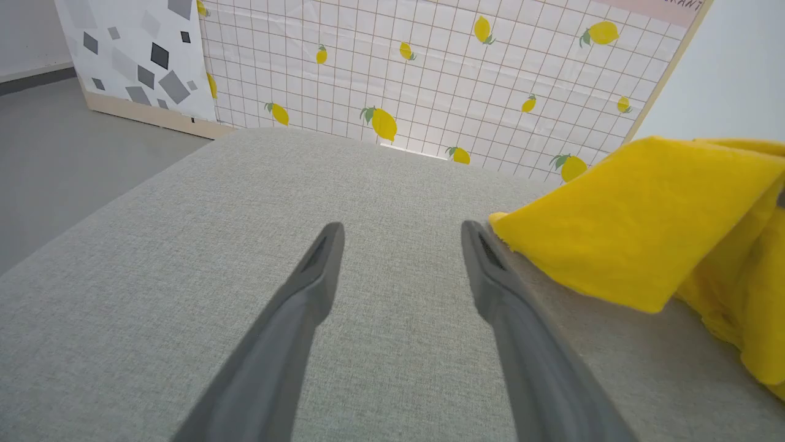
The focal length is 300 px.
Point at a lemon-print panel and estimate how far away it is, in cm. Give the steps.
Position in the image: (429, 80)
Edge pixels: (217, 91), (657, 91)
Apparent size = 657 - 217 = 440 px
Actual size ≈ 124.3 cm
Depth = focal length · actual size / apparent size = 300 · 124.3 / 440 = 84.8 cm
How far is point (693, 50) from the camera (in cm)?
81.2
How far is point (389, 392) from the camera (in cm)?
16.8
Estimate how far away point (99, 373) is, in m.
0.16
